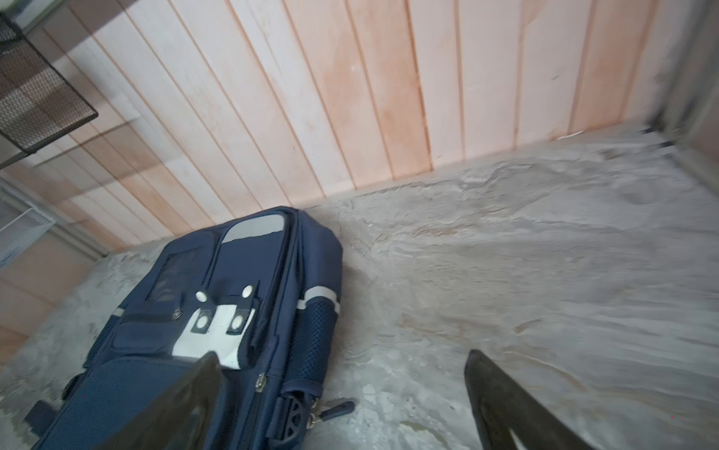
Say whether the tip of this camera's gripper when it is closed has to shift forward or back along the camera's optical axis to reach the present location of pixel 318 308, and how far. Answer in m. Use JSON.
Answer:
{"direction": "forward", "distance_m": 0.143}

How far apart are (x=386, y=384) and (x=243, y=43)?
0.424 metres

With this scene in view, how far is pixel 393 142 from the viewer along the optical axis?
40.8 cm

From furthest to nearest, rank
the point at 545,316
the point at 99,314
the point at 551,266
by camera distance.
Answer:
the point at 99,314, the point at 551,266, the point at 545,316

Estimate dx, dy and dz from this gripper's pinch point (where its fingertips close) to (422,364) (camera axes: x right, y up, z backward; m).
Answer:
(0.075, -0.072, -0.134)

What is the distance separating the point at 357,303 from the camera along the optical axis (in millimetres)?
295

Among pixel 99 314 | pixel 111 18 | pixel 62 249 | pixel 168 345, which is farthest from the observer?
pixel 62 249

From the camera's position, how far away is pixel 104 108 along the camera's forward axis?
43.5 cm

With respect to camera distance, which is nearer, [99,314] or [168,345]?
[168,345]

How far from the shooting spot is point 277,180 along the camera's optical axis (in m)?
0.487

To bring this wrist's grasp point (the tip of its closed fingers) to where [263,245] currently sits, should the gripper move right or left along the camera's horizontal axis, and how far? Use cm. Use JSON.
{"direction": "left", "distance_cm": 10.2}

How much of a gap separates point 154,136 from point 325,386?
0.488 meters

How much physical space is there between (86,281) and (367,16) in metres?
0.818

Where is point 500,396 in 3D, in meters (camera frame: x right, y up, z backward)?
(0.048, -0.050, -0.076)

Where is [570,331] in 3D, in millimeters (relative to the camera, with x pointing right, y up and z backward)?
(186, -85, -204)

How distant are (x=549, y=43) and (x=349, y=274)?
1.176ft

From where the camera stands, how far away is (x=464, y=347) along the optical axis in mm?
225

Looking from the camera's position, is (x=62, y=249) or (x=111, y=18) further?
(x=62, y=249)

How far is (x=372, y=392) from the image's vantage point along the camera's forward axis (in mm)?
229

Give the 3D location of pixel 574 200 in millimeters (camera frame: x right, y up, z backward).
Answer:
(254, 20, -275)

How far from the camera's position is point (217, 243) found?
0.387 meters

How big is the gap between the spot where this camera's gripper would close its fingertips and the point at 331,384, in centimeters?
18.4

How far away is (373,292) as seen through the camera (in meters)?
0.296

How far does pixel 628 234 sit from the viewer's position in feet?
0.767

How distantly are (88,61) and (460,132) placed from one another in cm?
57.9

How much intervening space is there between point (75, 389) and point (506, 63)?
669 millimetres

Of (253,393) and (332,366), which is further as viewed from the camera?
(332,366)
